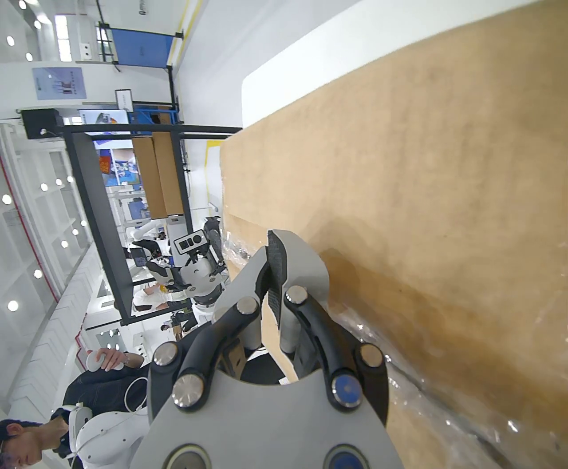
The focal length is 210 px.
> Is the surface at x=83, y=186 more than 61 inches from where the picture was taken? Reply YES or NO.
NO
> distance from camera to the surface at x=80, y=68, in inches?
95.0 inches
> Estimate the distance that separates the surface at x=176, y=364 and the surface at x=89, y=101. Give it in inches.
154.5 inches
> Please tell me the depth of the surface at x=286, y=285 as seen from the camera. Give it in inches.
3.6 inches
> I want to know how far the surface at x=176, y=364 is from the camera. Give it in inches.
2.6 inches
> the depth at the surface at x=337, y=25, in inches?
10.2 inches
